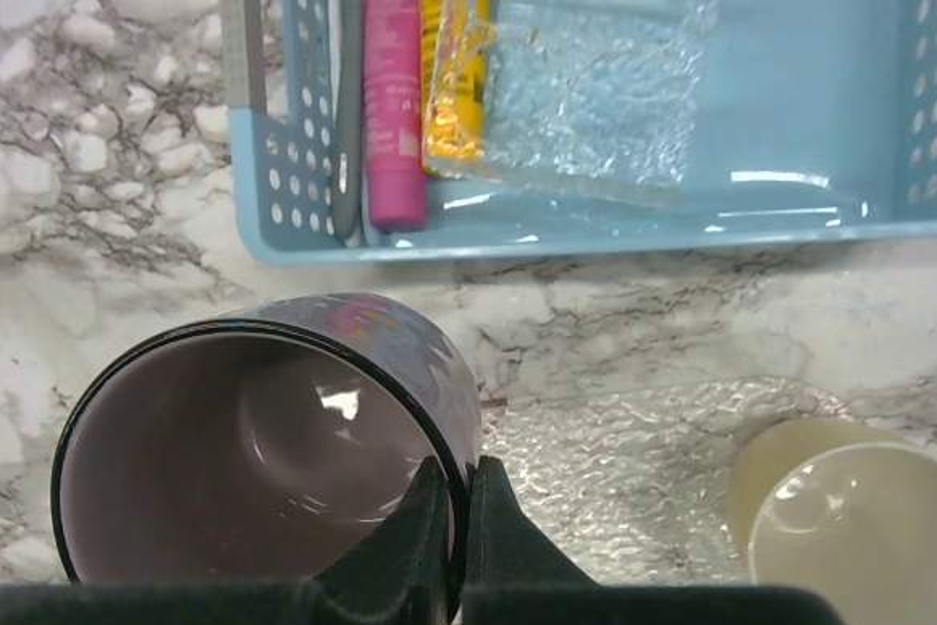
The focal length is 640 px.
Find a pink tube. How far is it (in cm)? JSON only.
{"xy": [398, 209], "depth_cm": 30.7}
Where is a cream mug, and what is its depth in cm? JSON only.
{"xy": [847, 515], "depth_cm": 30.3}
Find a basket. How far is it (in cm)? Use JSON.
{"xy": [853, 113], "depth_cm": 28.8}
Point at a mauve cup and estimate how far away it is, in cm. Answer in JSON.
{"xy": [247, 443], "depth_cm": 18.5}
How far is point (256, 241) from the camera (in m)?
0.265
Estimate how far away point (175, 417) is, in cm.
15.7
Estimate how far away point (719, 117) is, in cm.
29.9
